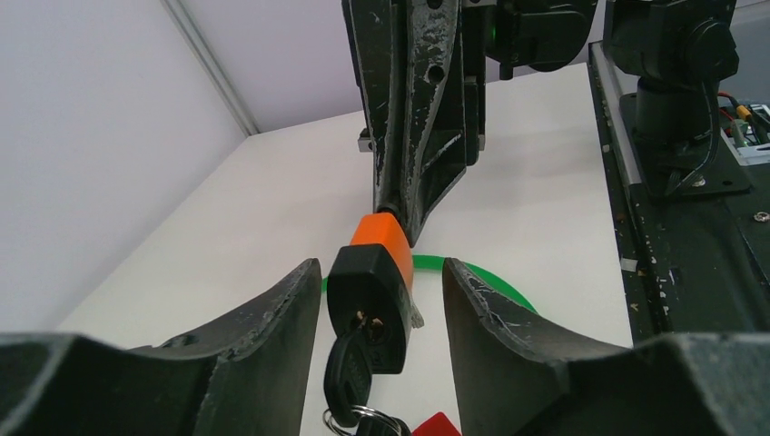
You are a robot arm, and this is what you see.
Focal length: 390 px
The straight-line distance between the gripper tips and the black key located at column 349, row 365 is 51 mm.
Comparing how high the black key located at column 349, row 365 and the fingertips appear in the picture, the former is lower.
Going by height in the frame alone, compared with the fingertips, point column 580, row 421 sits lower.
